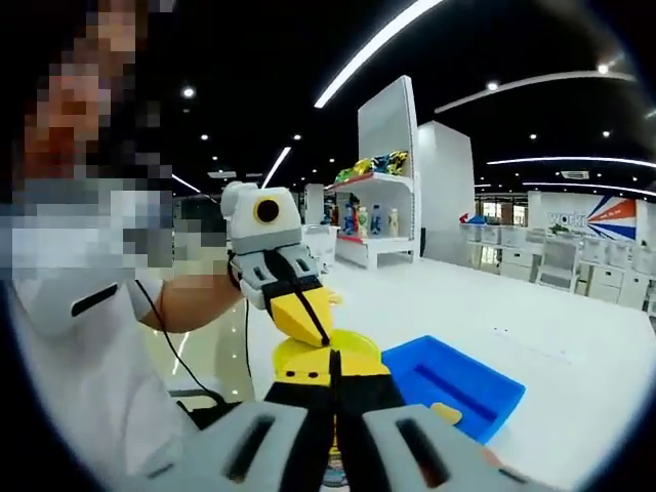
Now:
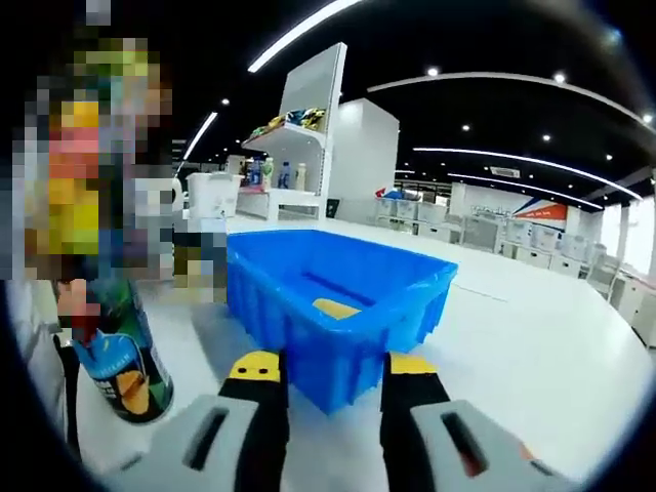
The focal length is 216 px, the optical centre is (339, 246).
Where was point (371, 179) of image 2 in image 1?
[453, 205]
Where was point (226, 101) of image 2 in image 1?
[297, 137]
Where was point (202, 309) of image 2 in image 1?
hidden
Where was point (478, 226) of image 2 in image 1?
[558, 248]
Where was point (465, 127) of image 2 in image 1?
[533, 136]
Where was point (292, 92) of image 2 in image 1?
[368, 131]
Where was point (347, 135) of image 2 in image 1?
[425, 161]
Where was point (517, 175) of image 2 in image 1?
[586, 176]
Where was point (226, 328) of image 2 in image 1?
hidden
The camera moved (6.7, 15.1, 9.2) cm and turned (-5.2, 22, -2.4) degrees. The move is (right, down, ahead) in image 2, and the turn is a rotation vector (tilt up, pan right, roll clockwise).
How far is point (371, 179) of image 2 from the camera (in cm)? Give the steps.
In image 1: (453, 205)
Lens distortion: too large to triangulate
Estimated depth ≈ 298.8 cm
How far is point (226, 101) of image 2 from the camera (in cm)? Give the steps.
In image 1: (297, 137)
Lens distortion: too large to triangulate
Estimated depth ≈ 305.5 cm
